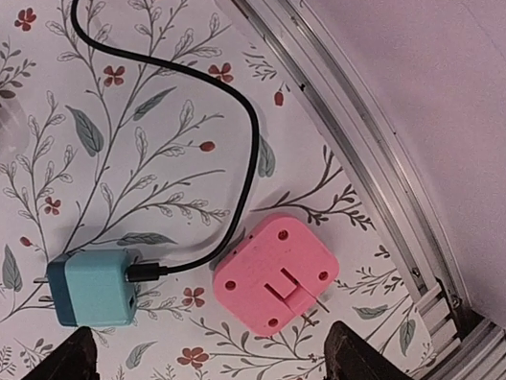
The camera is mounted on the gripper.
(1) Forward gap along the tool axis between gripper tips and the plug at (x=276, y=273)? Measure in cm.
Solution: 7.1 cm
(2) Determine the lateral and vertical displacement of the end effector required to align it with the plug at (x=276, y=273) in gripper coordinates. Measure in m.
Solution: 0.038 m to the right / 0.035 m down
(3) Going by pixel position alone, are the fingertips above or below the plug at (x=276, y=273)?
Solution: below
